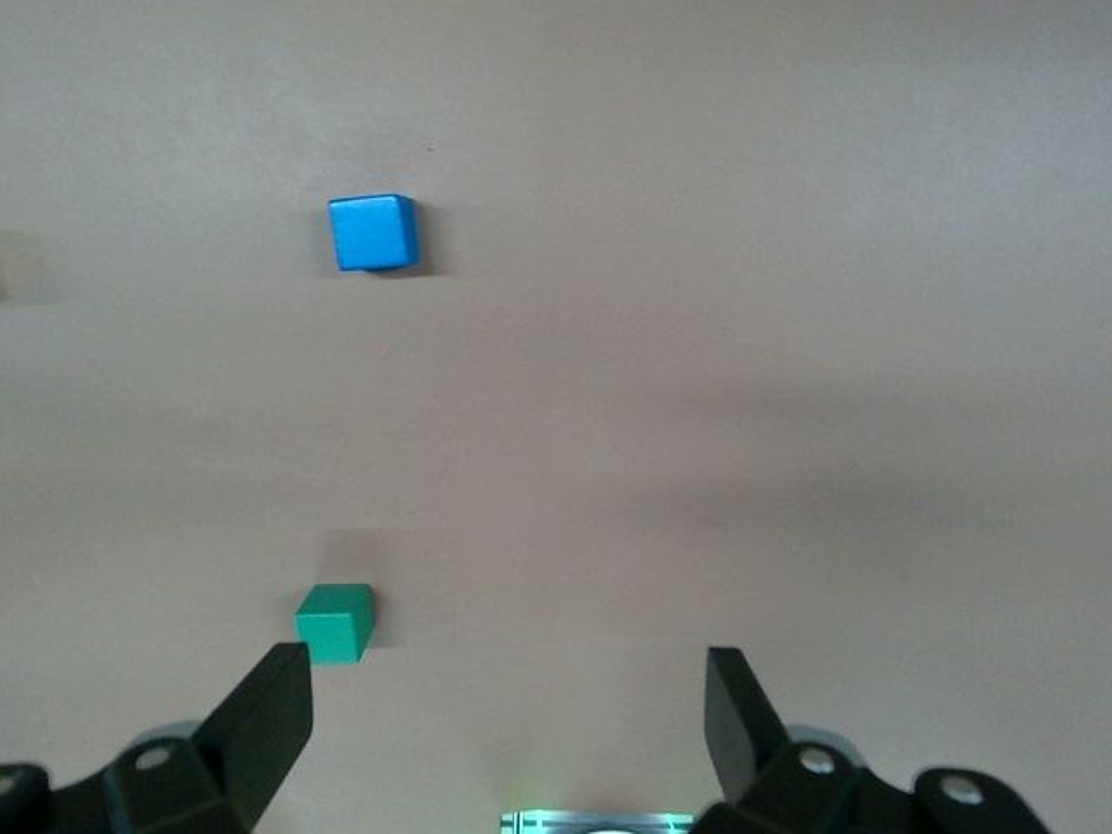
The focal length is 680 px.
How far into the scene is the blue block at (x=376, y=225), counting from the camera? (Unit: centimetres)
47.2

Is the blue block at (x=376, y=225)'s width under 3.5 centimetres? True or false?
false

